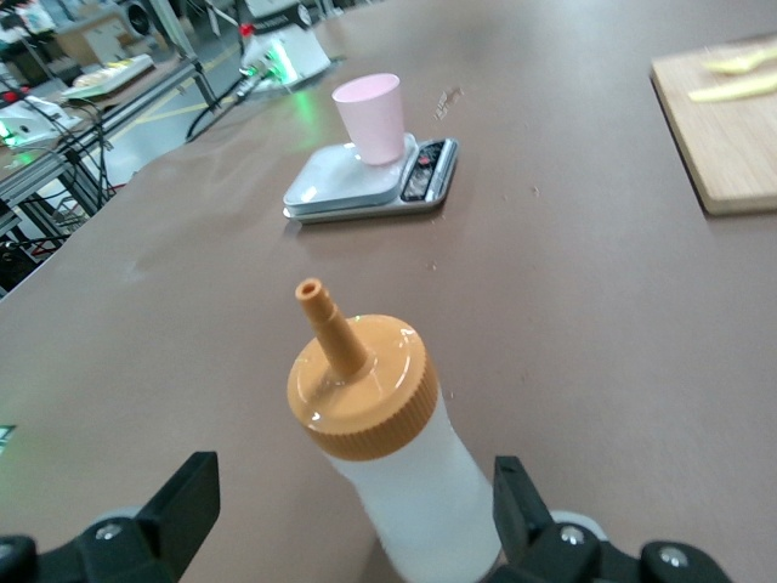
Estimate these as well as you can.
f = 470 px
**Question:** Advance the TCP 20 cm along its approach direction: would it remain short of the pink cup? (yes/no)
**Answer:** yes

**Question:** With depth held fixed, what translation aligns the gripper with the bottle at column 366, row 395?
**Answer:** For the TCP to aim directly at the bottle, the required in-plane correction is 0.3 cm to the right and 2.8 cm up.

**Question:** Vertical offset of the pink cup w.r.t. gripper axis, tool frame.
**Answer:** In the gripper's frame, the pink cup sits relative to its pointing line, up or down, at 22.5 cm up.

